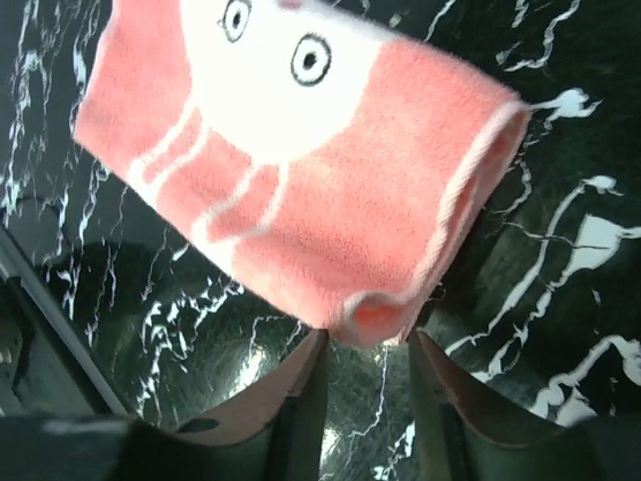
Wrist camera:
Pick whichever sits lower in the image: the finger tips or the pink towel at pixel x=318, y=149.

the finger tips

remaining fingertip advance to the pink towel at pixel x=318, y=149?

80 millimeters

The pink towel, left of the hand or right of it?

left

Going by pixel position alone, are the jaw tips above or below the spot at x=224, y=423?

above

